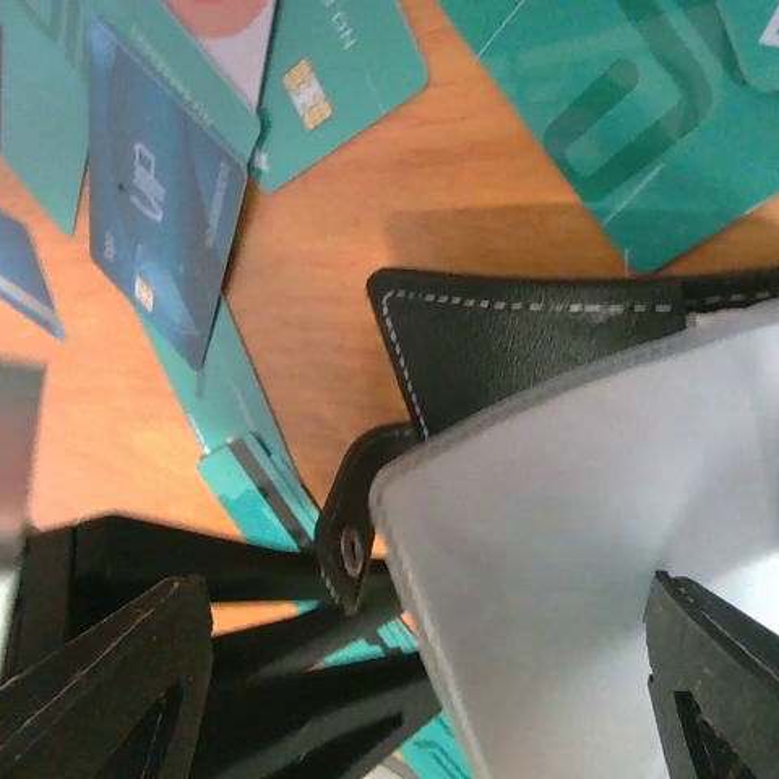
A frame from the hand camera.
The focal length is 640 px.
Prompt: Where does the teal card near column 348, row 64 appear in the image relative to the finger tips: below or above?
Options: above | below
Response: above

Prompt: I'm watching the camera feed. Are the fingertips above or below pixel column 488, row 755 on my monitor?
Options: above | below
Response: above

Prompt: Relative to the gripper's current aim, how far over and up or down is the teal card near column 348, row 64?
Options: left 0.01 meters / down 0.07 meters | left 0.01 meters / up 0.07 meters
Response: left 0.01 meters / up 0.07 meters

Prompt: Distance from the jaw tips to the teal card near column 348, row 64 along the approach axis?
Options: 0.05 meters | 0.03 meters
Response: 0.05 meters

